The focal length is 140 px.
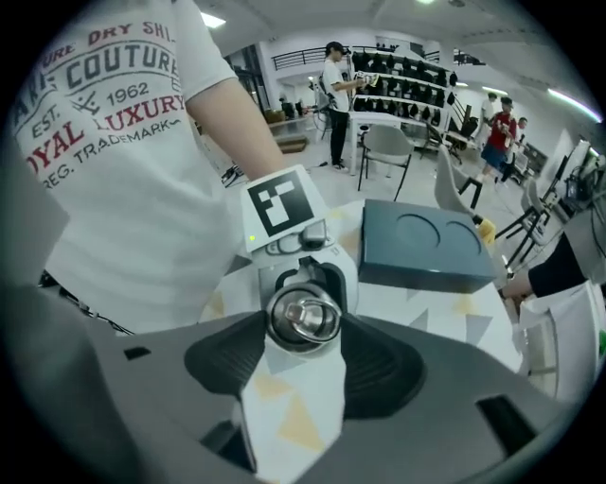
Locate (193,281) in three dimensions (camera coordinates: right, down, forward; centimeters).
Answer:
(-20.2, 6.9, 21.2)

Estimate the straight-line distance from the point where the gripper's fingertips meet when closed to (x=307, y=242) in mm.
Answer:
70

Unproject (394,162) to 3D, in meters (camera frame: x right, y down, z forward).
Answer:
(0.845, -0.779, 1.128)

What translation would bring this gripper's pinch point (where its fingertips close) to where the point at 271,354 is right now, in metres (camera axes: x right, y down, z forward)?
(-0.047, 0.121, 0.077)

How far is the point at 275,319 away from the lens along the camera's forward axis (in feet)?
0.360

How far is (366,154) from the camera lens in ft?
4.155

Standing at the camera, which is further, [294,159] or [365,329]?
[294,159]

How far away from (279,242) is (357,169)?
2.179 m

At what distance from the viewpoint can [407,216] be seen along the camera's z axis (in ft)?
0.730

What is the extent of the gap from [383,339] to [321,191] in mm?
1759

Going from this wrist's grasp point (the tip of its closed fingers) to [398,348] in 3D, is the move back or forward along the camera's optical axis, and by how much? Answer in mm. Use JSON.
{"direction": "back", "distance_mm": 53}

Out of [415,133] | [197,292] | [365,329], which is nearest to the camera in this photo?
[365,329]

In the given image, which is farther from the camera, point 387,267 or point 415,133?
point 415,133

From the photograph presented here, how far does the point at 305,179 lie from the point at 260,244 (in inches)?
3.01

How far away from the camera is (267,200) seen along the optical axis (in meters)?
0.127

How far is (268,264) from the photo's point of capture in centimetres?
16.0

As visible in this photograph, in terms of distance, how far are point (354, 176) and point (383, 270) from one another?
6.365 feet

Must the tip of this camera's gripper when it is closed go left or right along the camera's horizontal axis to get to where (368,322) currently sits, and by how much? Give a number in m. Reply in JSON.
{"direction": "right", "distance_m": 0.044}

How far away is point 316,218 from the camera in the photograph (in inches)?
5.46

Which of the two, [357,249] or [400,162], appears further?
[400,162]

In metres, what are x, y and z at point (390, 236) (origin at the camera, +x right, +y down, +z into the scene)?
(0.131, -0.010, 0.202)

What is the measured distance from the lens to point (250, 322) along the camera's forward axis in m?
0.075

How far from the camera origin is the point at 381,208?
24.2 centimetres

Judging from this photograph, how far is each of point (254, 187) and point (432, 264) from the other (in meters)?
0.245

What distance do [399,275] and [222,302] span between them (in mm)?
321

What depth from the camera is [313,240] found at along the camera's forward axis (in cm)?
14.2

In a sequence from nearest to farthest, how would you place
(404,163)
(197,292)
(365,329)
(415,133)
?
1. (365,329)
2. (197,292)
3. (404,163)
4. (415,133)
